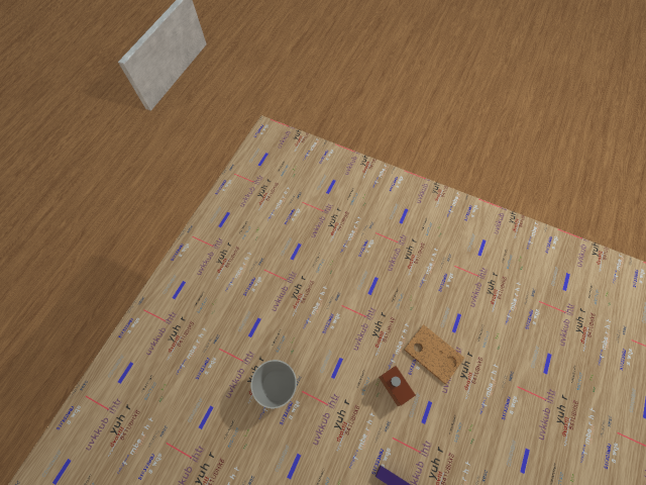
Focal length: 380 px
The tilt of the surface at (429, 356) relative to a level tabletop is 0°.
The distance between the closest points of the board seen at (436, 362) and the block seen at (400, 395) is 4.3 centimeters.
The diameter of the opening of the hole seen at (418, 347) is 1.8 centimeters.
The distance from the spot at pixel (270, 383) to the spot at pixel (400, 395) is 24.8 centimeters.
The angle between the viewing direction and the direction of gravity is 23°.
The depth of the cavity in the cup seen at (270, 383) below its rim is 5.5 centimeters.
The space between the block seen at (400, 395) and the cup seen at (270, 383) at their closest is 15.8 centimeters.
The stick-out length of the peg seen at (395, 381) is 1.6 centimeters.
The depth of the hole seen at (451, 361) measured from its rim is 0.5 centimeters.
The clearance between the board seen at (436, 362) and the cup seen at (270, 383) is 22.4 centimeters.
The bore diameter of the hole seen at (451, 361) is 2.1 centimeters.
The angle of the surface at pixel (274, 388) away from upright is 90°.
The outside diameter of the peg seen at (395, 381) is 1.7 centimeters.
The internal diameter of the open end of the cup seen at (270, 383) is 7.8 centimeters.
